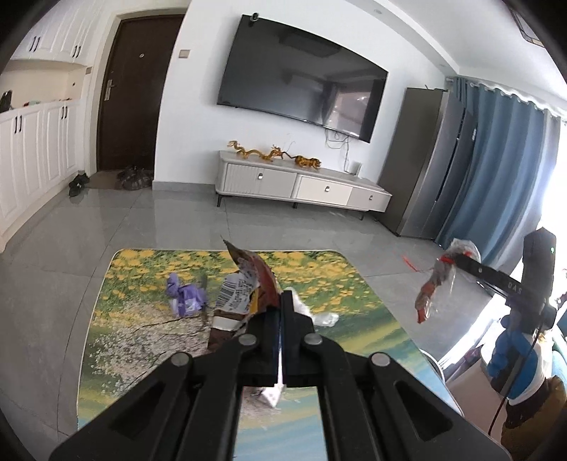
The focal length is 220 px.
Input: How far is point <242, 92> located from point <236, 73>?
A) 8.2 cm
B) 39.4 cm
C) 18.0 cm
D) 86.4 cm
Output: C
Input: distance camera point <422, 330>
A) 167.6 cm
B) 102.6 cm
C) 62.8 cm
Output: B
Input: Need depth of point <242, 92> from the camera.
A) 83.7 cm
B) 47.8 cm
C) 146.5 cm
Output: C
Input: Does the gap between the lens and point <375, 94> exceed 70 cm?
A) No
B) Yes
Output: B
